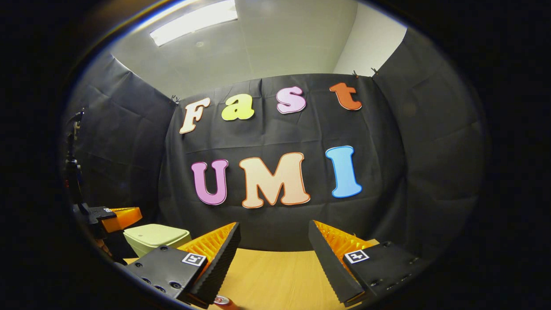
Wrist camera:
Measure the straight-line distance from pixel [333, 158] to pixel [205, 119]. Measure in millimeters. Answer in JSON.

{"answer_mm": 911}

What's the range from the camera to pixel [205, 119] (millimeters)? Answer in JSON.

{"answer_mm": 925}

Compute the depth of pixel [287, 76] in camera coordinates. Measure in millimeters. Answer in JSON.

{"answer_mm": 968}

